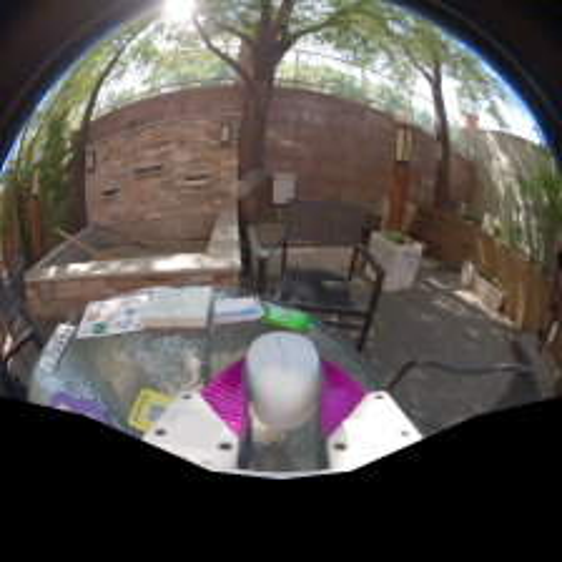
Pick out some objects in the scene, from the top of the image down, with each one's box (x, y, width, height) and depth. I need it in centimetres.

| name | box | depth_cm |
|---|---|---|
| wooden lamp post | [386, 110, 28, 123] | 199.7 |
| black metal chair | [258, 198, 128, 153] | 119.0 |
| white planter box | [246, 226, 108, 50] | 230.6 |
| white planter box | [364, 233, 60, 58] | 194.3 |
| colorful sticker sheet | [75, 294, 73, 45] | 43.0 |
| green packet | [266, 309, 43, 22] | 46.0 |
| yellow card | [128, 389, 45, 43] | 25.7 |

